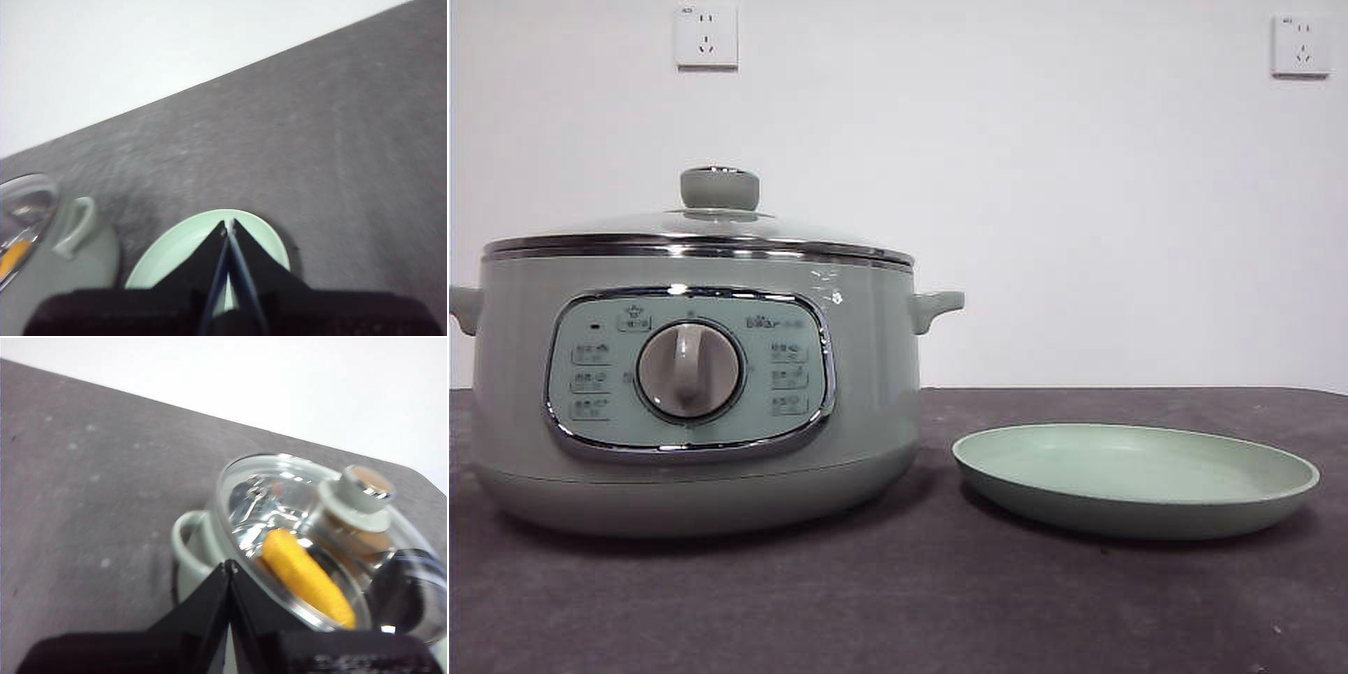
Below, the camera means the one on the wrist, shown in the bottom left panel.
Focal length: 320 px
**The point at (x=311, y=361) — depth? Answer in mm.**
I'd say 761 millimeters.

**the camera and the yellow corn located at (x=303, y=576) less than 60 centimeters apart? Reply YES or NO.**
YES.

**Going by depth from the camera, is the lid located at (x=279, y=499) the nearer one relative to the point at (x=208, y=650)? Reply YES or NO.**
NO.

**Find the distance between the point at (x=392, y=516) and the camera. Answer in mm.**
365 millimeters.

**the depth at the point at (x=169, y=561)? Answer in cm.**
Looks like 38.3 centimeters.

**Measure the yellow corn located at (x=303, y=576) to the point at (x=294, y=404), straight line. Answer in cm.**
Close to 61.2 centimeters.

